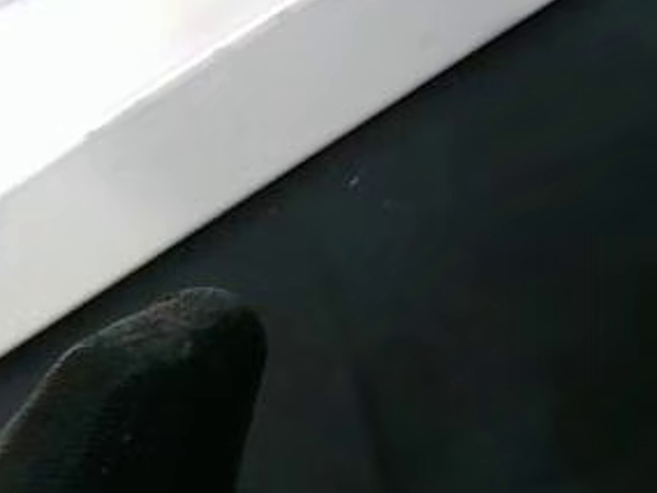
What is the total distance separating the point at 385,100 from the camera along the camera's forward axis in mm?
213

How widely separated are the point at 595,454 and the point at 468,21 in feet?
0.33

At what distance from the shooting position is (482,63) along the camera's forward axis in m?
0.22

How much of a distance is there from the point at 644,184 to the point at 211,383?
117 millimetres

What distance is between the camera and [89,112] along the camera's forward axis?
8.11 inches

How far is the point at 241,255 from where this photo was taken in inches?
8.90

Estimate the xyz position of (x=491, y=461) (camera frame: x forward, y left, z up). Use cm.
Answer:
(16.7, -2.9, -3.8)

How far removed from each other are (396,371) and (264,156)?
6.0cm

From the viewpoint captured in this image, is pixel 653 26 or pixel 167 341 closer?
pixel 167 341

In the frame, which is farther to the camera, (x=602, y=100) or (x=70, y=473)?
(x=602, y=100)

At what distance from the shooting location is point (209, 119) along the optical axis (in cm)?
20.7

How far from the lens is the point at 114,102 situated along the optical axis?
0.671ft

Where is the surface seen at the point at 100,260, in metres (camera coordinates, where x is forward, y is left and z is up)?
(0.223, 0.050, -0.003)

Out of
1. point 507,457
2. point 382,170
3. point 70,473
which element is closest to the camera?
point 70,473

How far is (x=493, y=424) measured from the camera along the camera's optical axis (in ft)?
0.56

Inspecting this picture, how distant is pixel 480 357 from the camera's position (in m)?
0.18

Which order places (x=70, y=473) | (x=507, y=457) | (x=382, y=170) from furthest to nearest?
(x=382, y=170), (x=507, y=457), (x=70, y=473)

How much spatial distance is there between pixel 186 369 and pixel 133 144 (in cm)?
12.9

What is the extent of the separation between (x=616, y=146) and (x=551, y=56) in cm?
3.4

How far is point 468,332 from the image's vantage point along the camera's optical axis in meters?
0.18

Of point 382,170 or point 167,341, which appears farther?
point 382,170

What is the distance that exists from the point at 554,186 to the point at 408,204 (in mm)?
34

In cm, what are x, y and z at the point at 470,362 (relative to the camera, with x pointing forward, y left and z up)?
(17.9, -2.7, -2.2)
